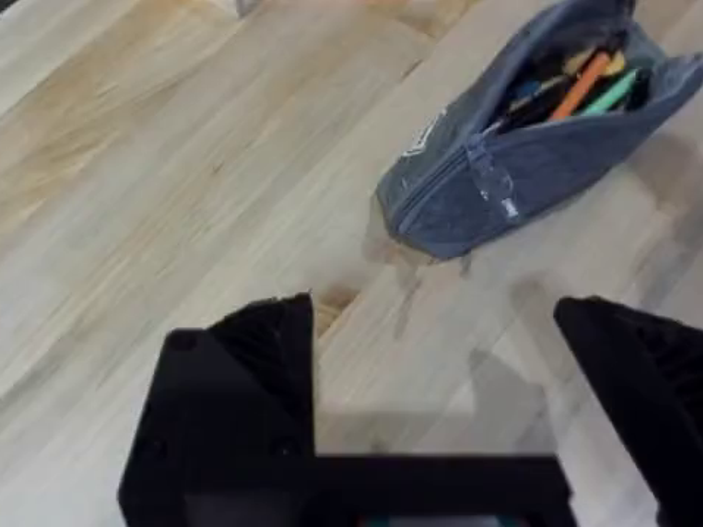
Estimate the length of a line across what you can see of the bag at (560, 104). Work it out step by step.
True span: about 23.7 cm
Edge pixels: (410, 246), (642, 28)
Span in the image = sqrt((642 - 410)^2 + (246 - 28)^2) = 318 px
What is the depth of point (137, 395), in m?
0.354
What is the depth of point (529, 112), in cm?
37.3
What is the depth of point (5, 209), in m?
0.405
